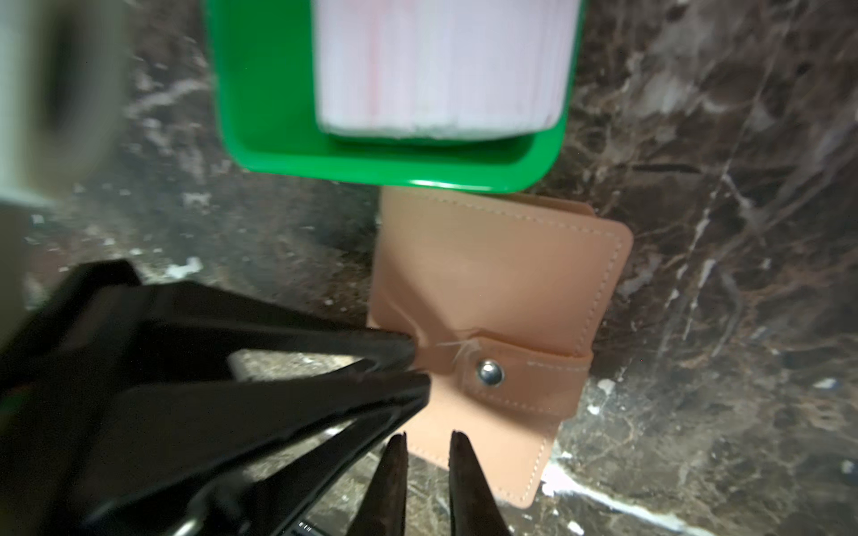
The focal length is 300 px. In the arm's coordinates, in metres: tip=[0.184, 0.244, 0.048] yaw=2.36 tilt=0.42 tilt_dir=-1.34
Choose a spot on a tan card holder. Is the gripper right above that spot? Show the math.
Tan card holder: at (496, 274)
Going straight down, the gripper lands at: (459, 378)
Gap right in the picture ≈ 0.015 m
Gap up in the picture ≈ 0.049 m
Picture right, in the arm's axes = (cos(yaw), sin(yaw)) = (cos(2.36), sin(2.36)) = (-0.710, 0.704)
Picture up, in the arm's axes = (-sin(yaw), cos(yaw)) = (-0.704, -0.710)
Move = gap right × picture right + gap up × picture up = 0.015 × (-0.710, 0.704) + 0.049 × (-0.704, -0.710) = (-0.045, -0.024) m
New position = tip + move = (0.184, 0.244) + (-0.045, -0.024) = (0.139, 0.220) m
Distance to move = √((-0.045)² + (-0.024)²) = 0.051 m
Lined up (within 0.02 m)? 0.051 ≥ 0.02, so no
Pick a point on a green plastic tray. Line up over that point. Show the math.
Green plastic tray: at (260, 32)
Going straight down, the gripper lands at: (459, 378)
Gap right in the picture ≈ -0.051 m
Gap up in the picture ≈ 0.114 m
Picture right, in the arm's axes = (cos(yaw), sin(yaw)) = (cos(2.36), sin(2.36)) = (-0.710, 0.704)
Picture up, in the arm's axes = (-sin(yaw), cos(yaw)) = (-0.704, -0.710)
Move = gap right × picture right + gap up × picture up = -0.051 × (-0.710, 0.704) + 0.114 × (-0.704, -0.710) = (-0.044, -0.117) m
New position = tip + move = (0.184, 0.244) + (-0.044, -0.117) = (0.140, 0.127) m
Distance to move = √((-0.044)² + (-0.117)²) = 0.125 m
Already lined up (within 0.02 m)? 0.125 ≥ 0.02, so no
